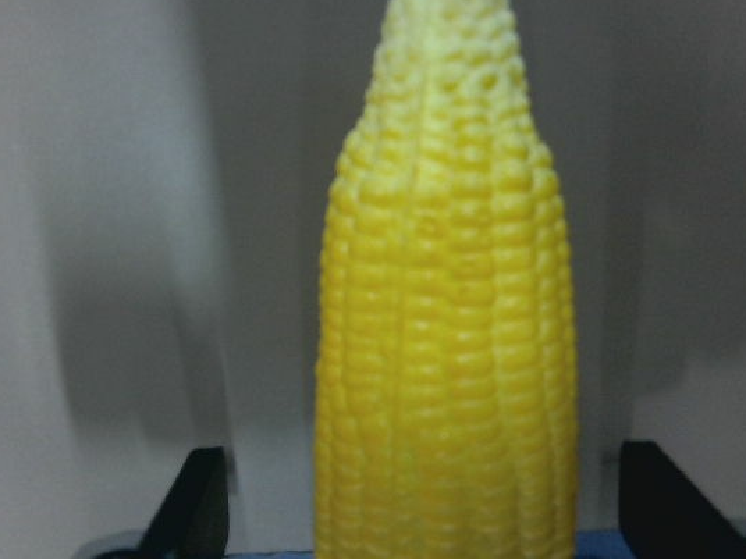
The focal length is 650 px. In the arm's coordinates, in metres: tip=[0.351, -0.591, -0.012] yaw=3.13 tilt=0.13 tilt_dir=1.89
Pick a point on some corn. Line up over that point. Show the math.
Corn: pixel (446, 427)
Going straight down, the gripper lands at: (417, 452)
Offset right in the picture ≈ 0.001 m
Offset up in the picture ≈ 0.035 m
Picture right, in the arm's axes = (cos(yaw), sin(yaw)) = (cos(3.13), sin(3.13)) = (-1.000, 0.012)
Picture up, in the arm's axes = (-sin(yaw), cos(yaw)) = (-0.012, -1.000)
Move = offset right × picture right + offset up × picture up = 0.001 × (-1.000, 0.012) + 0.035 × (-0.012, -1.000) = (-0.001, -0.035) m
Goal = tip + move = (0.351, -0.591) + (-0.001, -0.035) = (0.350, -0.626) m
Length of the move = √((-0.001)² + (-0.035)²) = 0.035 m
Already lined up (within 0.02 m)? 0.035 ≥ 0.02, so no
